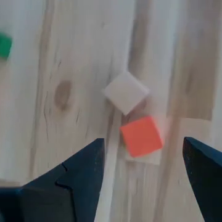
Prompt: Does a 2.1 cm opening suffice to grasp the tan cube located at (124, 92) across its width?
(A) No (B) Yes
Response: A

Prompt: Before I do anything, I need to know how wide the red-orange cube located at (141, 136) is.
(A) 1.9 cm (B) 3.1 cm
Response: B

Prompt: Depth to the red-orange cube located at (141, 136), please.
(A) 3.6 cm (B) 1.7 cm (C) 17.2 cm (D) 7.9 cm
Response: C

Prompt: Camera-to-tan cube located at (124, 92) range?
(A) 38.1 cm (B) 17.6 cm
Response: B

